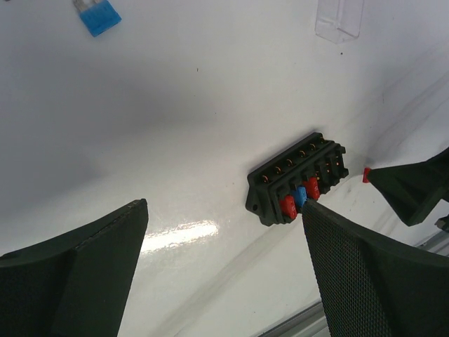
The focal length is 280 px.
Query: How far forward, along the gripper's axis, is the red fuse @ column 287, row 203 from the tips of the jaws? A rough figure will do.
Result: around 3 centimetres
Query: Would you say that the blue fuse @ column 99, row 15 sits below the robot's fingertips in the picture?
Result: no
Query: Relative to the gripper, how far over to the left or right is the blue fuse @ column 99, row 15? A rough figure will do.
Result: 6 centimetres to the left
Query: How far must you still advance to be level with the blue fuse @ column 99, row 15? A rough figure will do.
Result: around 8 centimetres
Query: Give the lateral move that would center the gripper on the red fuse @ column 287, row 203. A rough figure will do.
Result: 5 centimetres to the right
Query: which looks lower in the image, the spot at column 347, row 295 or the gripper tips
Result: the spot at column 347, row 295
